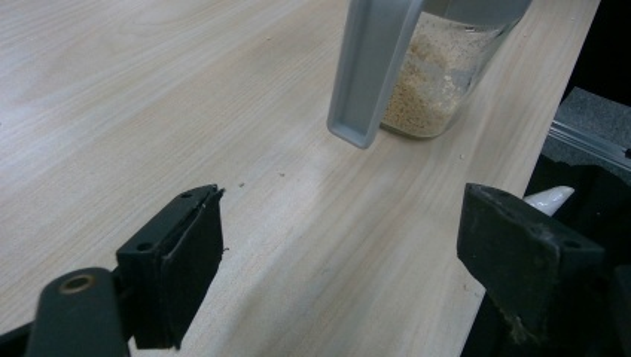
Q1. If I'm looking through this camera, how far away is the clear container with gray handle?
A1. 145 mm.

